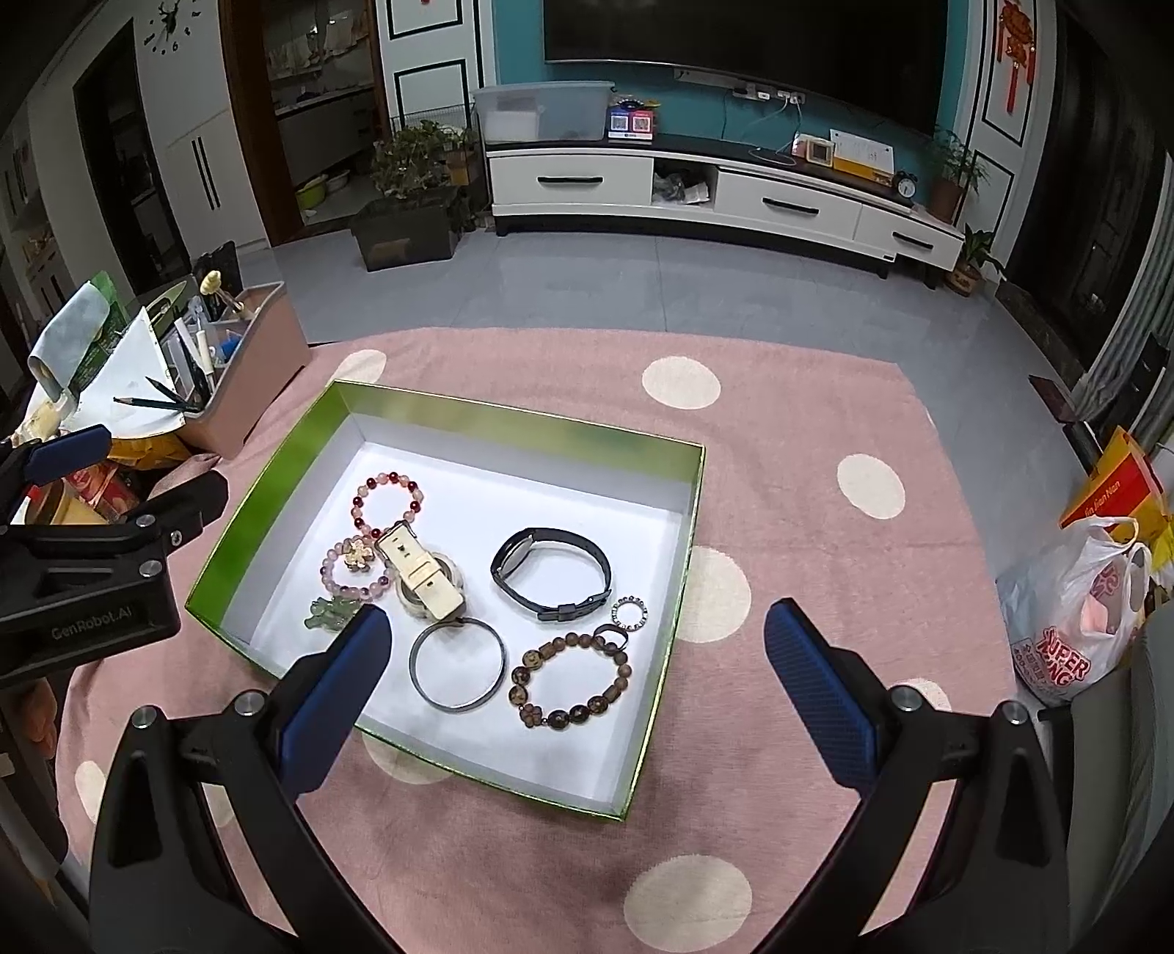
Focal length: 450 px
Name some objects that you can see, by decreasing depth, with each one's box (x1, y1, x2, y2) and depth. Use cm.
white TV cabinet: [486, 136, 963, 283]; 136.9 cm
potted plant: [350, 120, 475, 271]; 136.5 cm
green box: [187, 382, 705, 820]; 34.0 cm
pink beaded bracelet: [320, 534, 392, 602]; 28.7 cm
black wristband: [490, 528, 612, 622]; 28.3 cm
brown beaded bracelet: [508, 624, 632, 731]; 26.3 cm
beige watch: [374, 521, 464, 621]; 23.8 cm

